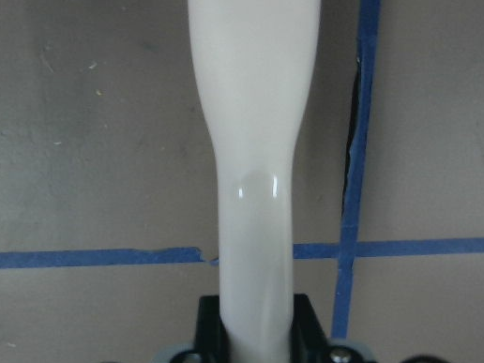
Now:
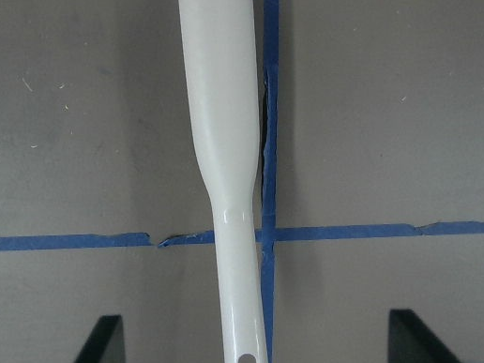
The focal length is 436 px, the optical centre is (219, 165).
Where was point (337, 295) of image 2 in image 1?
[424, 320]
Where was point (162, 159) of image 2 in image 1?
hidden
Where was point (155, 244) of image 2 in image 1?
[207, 260]
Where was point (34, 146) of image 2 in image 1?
[57, 142]
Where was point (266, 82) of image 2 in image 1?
[359, 59]
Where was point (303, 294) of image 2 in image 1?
[383, 319]
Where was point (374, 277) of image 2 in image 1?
[471, 299]
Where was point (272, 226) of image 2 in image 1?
[353, 239]
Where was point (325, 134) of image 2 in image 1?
[429, 128]
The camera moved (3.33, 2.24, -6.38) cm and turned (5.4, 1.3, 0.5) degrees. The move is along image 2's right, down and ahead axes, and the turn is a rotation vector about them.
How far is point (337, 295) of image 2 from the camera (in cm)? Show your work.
Match in image 1: (424, 320)
Lens distortion: small
With the camera's turn undone = (424, 320) rotated by (-5.4, -1.3, -0.5) degrees = (421, 364)
Shift in x = 421 - 337 = 84 px
Pixels from centre = 421 - 219 = 202 px
Depth = (focal length · move right - pixels from centre · move ahead) / shift = (436 · 3.33 - 202 · (-6.38)) / 84 = (1451.88 - (-1288.76)) / 84 = 2740.64 / 84 = 32.6 cm
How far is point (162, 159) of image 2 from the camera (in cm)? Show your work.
Match in image 1: hidden, so can't triangulate
Depth by eye ≈ 29.2 cm
